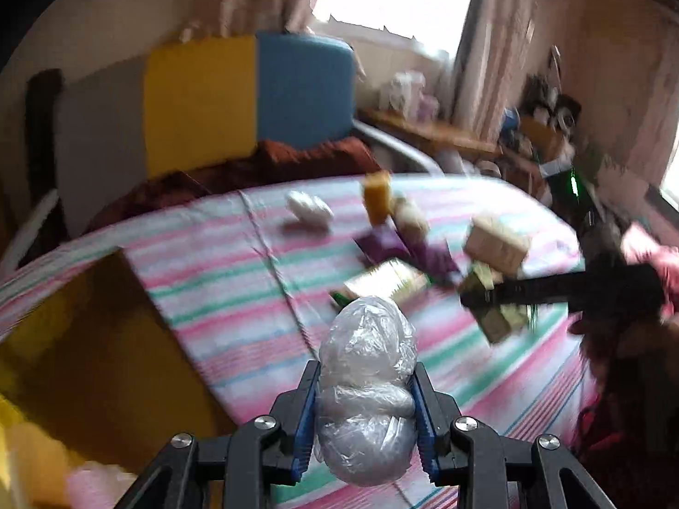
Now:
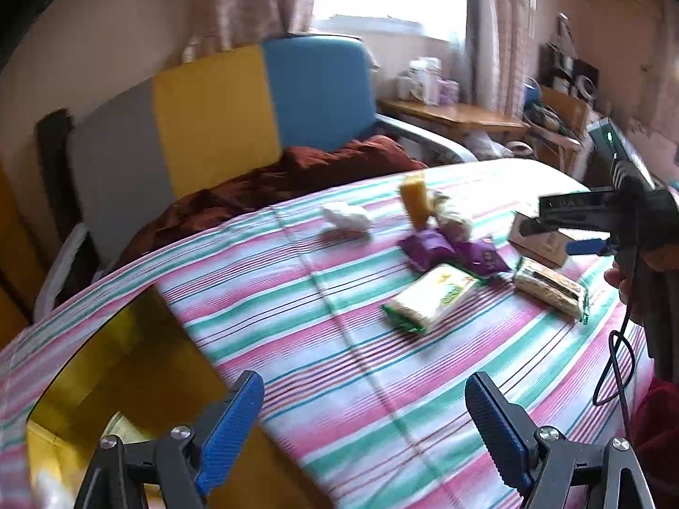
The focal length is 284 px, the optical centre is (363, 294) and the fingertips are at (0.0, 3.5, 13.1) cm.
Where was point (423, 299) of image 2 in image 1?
[373, 290]
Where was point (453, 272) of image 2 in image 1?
[405, 269]
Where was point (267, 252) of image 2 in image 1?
[229, 232]
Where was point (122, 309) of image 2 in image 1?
[83, 274]
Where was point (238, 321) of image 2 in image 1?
[193, 293]
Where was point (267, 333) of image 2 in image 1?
[220, 307]
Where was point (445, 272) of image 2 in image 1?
[397, 267]
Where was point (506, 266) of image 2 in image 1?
[458, 270]
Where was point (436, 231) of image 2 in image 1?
[393, 232]
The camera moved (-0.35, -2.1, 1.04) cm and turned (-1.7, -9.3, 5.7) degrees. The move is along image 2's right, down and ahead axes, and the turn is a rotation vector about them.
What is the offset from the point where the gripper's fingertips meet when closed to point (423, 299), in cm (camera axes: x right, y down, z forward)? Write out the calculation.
In image 1: (373, 290)
Lens distortion: small
Corrected for the turn = (373, 290) rotated by (1.7, 9.3, -5.7) degrees = (419, 278)
Shift in y = 278 − 299 = -21 px
Pixels from centre = 278 − 294 = -16 px
Depth = (focal length × move down − pixels from centre × move ahead) / shift = (284 × (-2.1) − (-16) × 1.04) / (-21) = (-596.4 − (-16.64)) / (-21) = -579.76 / (-21) = 27.6 cm
Right of the camera = (x − centre x) × depth / focal length = (423 − 363) × 27.6 / 284 = 5.8 cm
Down from the camera = (y − centre y) × depth / focal length = (299 − 294) × 27.6 / 284 = 0.5 cm
Offset = (right, down, depth) − fingertips = (5.8, 0.5, 27.6) − (0.0, 3.5, 13.1) = (5.8, -3.0, 14.5) cm
Between the fingers? no
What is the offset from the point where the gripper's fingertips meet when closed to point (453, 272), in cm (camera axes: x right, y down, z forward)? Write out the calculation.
In image 1: (405, 269)
Lens distortion: small
Corrected for the turn = (405, 269) rotated by (1.7, 9.3, -5.7) degrees = (451, 253)
Shift in y = 253 − 272 = -19 px
Pixels from centre = 253 − 294 = -41 px
Depth = (focal length × move down − pixels from centre × move ahead) / shift = (284 × (-2.1) − (-41) × 1.04) / (-19) = (-596.4 − (-42.64)) / (-19) = -553.76 / (-19) = 29.1 cm
Right of the camera ≈ 9.6 cm
Down from the camera ≈ -2.3 cm
Offset = (right, down, depth) − fingertips = (9.6, -2.3, 29.1) − (0.0, 3.5, 13.1) = (9.6, -5.8, 16.0) cm
Between the fingers? no
